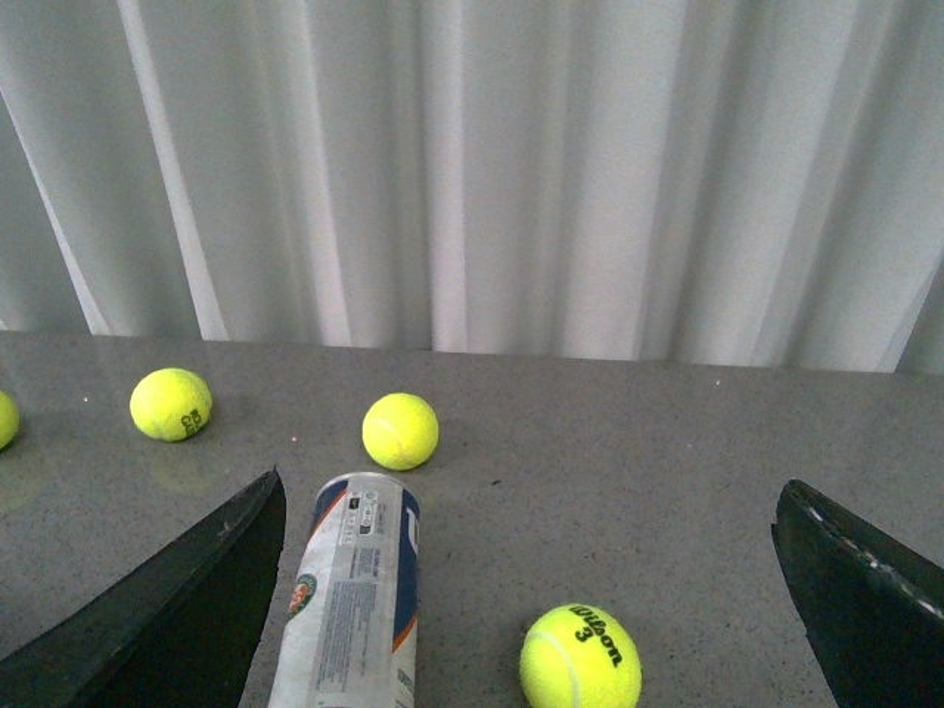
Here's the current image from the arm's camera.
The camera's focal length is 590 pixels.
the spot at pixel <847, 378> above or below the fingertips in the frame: above
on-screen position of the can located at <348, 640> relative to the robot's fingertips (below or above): below
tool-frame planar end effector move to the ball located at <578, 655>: right by 47 mm; down by 216 mm
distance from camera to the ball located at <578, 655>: 304 mm
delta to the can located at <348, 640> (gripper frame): left by 70 mm; down by 195 mm; forward by 105 mm
